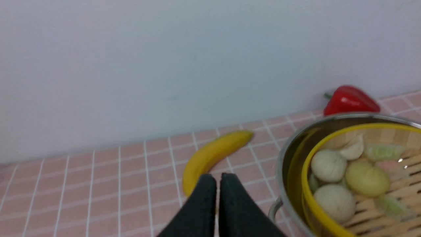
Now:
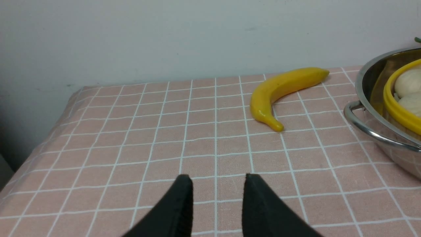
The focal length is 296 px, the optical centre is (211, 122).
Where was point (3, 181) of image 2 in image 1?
out of view
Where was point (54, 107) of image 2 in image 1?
out of view
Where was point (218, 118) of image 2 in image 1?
[152, 200]
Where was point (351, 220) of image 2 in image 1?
out of view
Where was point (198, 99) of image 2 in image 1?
[128, 174]
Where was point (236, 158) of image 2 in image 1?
out of view
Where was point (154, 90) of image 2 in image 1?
[79, 164]
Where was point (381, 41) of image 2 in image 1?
[297, 92]
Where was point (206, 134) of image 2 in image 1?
[140, 227]
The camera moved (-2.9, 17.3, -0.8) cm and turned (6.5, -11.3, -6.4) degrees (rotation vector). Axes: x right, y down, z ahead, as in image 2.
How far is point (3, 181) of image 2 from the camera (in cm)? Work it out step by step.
Match in image 1: out of view, so can't triangulate
Estimated depth ≈ 57.0 cm
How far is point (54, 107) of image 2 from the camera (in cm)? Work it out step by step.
Match in image 1: out of view, so can't triangulate
Estimated depth ≈ 63.0 cm
